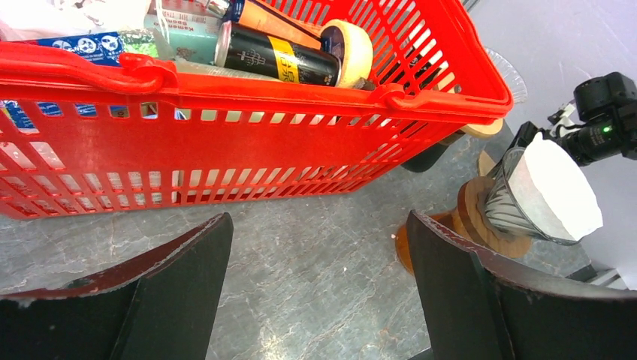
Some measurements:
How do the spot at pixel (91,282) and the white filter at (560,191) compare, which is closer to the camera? the spot at pixel (91,282)
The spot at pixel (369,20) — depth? approximately 46.1 cm
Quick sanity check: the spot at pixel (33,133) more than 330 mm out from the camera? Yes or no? no
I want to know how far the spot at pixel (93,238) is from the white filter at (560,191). approximately 44.6 cm
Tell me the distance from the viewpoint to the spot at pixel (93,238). approximately 31.4 cm
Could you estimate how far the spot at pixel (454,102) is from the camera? approximately 24.5 cm
